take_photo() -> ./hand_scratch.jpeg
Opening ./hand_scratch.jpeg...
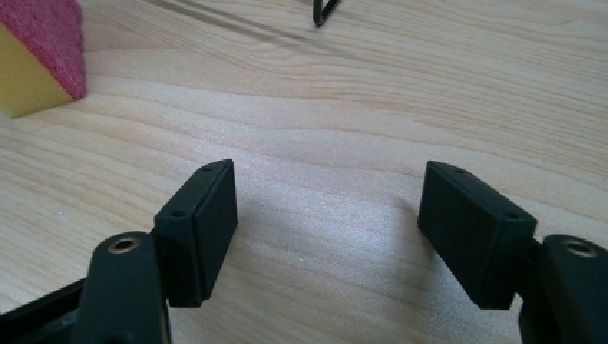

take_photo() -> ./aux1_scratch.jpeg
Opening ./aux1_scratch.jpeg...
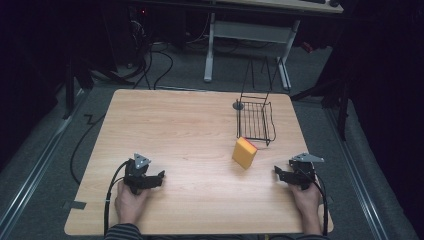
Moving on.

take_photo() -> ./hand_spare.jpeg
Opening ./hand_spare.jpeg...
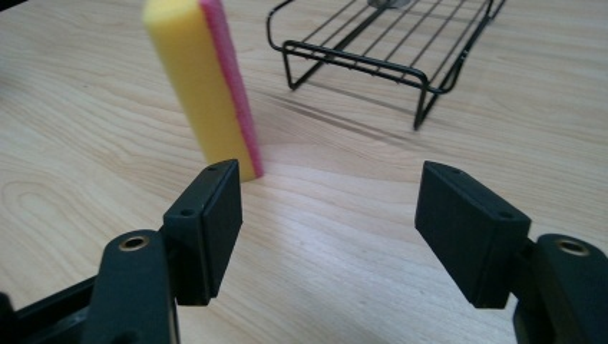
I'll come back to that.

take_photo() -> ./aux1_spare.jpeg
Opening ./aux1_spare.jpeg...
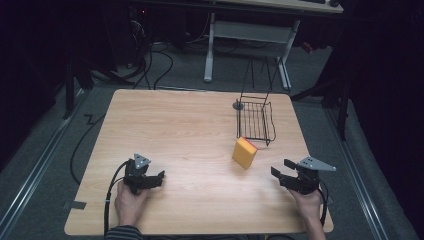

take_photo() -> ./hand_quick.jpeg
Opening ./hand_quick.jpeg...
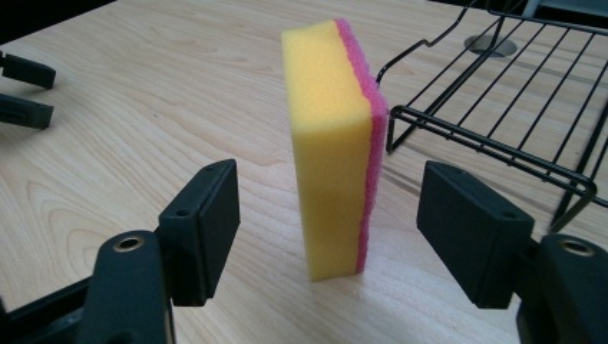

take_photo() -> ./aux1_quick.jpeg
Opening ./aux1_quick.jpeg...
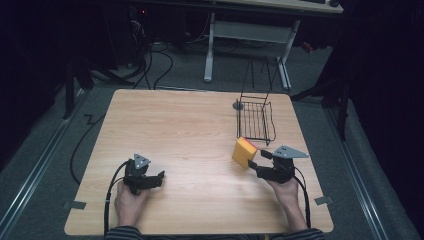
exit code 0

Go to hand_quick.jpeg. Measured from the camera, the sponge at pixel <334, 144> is 3.8 inches away.
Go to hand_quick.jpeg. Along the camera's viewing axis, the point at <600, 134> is 8.9 inches out.
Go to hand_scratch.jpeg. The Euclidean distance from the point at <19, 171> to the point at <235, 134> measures 3.2 inches.
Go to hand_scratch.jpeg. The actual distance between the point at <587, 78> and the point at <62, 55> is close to 8.8 inches.
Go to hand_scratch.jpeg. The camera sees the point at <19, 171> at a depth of 4.5 inches.
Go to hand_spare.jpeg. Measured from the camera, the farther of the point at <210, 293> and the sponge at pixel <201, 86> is the sponge at pixel <201, 86>.
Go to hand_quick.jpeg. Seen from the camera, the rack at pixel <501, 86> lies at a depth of 10.8 inches.
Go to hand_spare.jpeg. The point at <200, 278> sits 2.9 inches from the camera.
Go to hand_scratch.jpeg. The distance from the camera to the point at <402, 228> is 4.2 inches.
